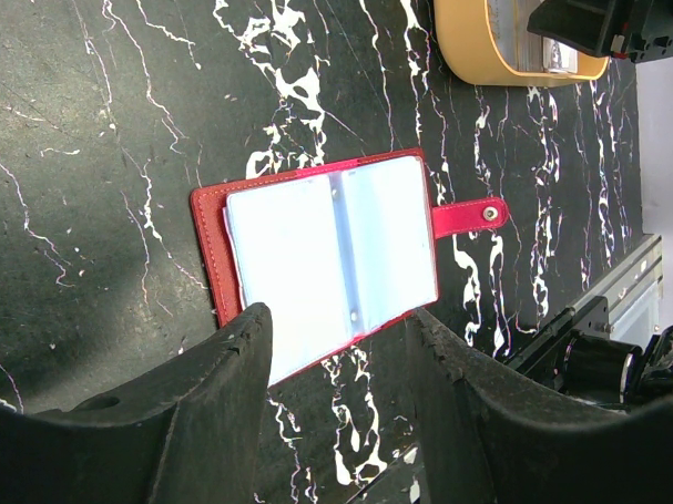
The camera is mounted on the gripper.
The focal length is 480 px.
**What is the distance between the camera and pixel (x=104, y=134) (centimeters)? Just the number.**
19.0

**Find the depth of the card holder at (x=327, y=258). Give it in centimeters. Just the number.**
25.9

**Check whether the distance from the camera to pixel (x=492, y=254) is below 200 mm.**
No.

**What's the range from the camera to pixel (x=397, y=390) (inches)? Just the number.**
12.4

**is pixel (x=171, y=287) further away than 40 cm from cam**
No.

